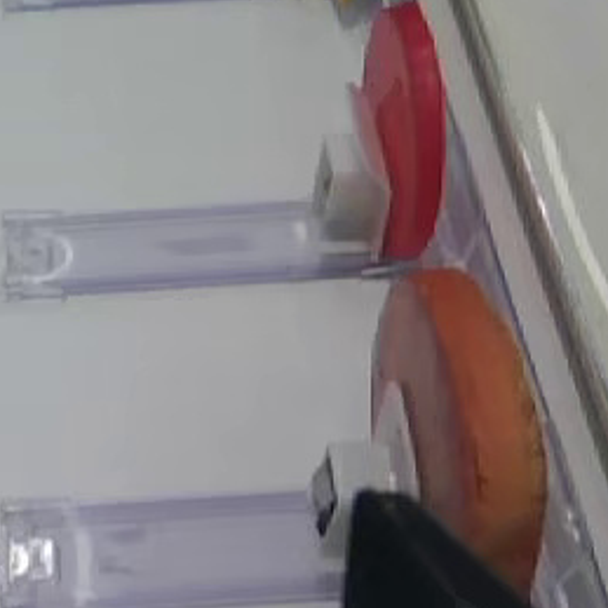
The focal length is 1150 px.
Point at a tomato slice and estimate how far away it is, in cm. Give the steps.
Pixel: (400, 85)
Opposite edges: (394, 7), (422, 252)
Span in pixels = √((422 − 394)² + (252 − 7)²) = 247 px
Physical span ≈ 7.8 cm
Distance = focal length × physical span / span in pixels = 1150 × 7.8 / 247 = 36.3 cm
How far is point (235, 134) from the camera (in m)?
0.444
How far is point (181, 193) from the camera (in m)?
0.426
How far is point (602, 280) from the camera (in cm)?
39.9
